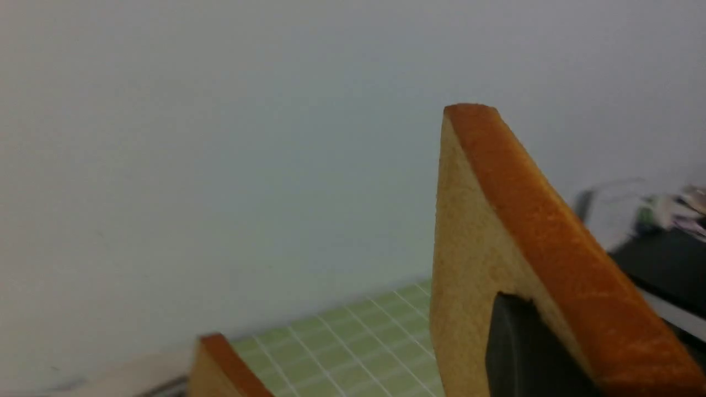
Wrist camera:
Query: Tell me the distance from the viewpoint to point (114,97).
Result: 17.4in.
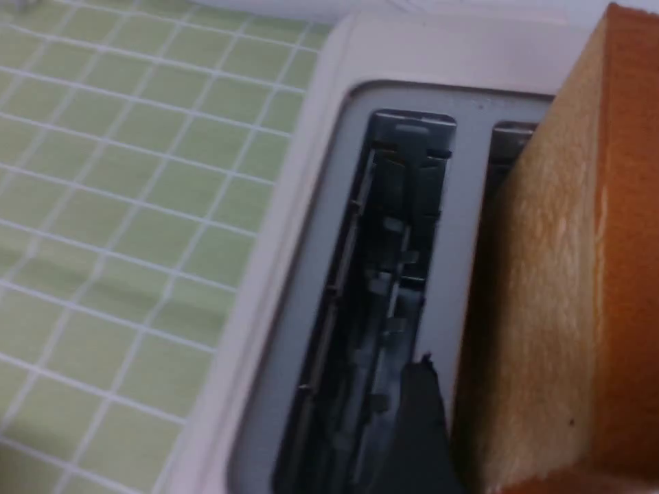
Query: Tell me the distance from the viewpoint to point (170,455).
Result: 12.8in.
